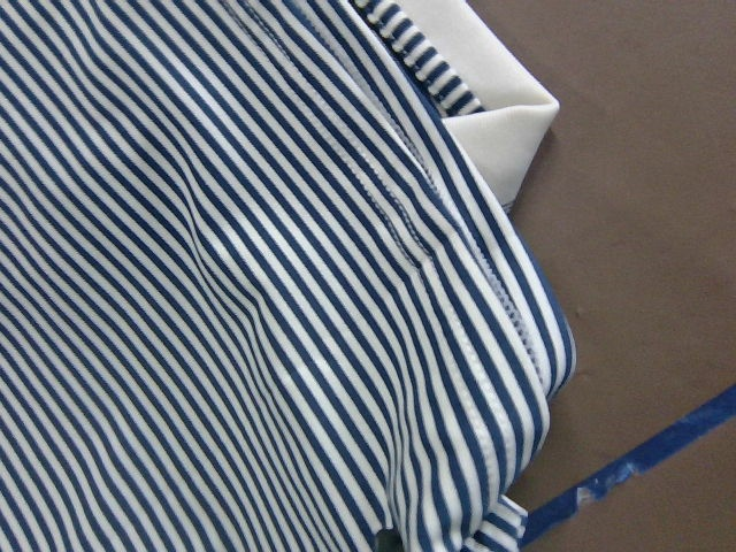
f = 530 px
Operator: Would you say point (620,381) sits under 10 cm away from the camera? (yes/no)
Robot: no
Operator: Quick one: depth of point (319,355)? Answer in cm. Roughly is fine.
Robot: The depth is 18 cm.
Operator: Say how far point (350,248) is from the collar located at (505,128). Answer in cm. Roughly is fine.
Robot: 7 cm
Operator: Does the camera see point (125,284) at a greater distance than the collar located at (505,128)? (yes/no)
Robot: yes
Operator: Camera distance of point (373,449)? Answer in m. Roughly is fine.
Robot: Roughly 0.17 m from the viewpoint.
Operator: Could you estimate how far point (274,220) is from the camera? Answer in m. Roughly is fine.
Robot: Close to 0.19 m.
